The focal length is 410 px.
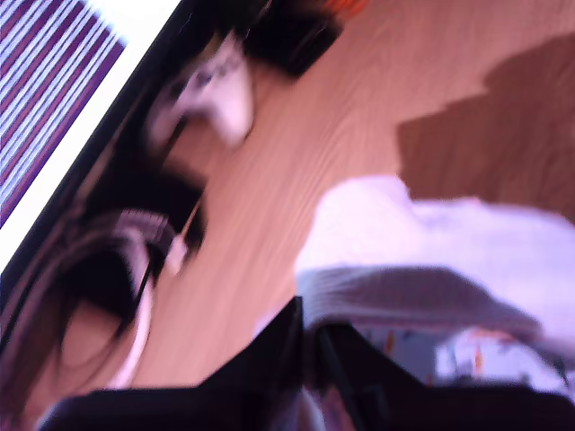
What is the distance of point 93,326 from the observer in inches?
17.08

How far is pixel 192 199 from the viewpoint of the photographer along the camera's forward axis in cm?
45.9

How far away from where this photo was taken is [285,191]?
1.383 ft

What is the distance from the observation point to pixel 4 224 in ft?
1.108

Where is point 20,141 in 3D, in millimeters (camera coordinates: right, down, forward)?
(-225, -65, 336)

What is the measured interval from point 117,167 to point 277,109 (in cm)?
22.5

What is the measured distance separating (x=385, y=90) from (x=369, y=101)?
20 mm

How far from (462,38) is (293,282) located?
306 mm

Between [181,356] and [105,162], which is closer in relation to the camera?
[181,356]

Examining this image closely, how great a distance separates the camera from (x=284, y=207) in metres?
0.412

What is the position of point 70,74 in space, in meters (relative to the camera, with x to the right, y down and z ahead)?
(-0.196, -0.128, 0.358)

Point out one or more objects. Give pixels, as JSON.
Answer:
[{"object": "pale sock", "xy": [431, 243]}]

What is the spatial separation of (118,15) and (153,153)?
18.2 cm

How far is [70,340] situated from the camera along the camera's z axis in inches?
17.20

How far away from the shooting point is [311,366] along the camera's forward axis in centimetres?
11.6

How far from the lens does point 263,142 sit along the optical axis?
0.466 m

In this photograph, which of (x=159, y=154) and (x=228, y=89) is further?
(x=159, y=154)
